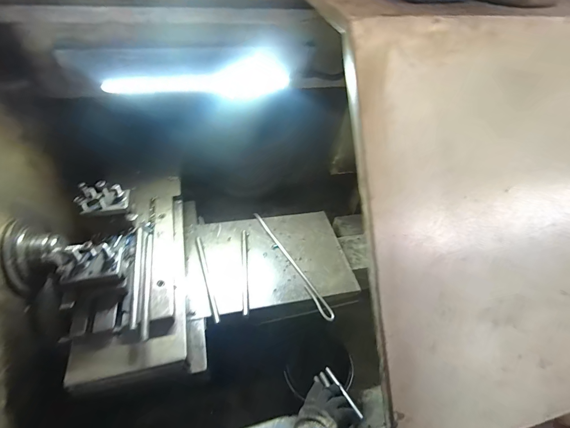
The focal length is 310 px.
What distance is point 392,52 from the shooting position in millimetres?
327

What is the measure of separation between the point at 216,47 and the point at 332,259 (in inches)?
23.37

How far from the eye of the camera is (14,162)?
0.630 meters

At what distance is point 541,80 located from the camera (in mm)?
365

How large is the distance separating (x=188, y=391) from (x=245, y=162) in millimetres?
783

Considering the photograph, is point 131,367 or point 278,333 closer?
point 131,367

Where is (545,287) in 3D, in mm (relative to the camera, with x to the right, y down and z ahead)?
(337, 95, 395)

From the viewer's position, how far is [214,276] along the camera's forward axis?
77.5 cm

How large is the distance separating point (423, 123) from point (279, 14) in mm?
446

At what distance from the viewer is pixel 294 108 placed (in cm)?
117.2

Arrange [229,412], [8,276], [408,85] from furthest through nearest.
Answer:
1. [229,412]
2. [8,276]
3. [408,85]

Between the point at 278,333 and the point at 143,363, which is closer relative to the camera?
the point at 143,363

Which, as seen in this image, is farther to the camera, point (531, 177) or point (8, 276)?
point (8, 276)

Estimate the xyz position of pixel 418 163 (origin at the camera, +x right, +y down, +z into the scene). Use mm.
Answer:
(148, -56, 338)

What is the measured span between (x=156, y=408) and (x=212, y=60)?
2.675ft

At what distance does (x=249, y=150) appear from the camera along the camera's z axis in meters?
1.190

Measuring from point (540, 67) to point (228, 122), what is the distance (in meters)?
0.897

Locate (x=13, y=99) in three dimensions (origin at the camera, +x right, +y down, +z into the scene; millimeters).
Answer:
(-537, -225, 604)

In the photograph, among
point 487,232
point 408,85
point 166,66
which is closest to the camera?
point 408,85

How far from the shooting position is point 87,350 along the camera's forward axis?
56.9 centimetres

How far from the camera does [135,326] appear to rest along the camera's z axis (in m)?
0.574

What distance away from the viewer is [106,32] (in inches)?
21.81

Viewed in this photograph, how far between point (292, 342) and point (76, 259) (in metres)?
0.541
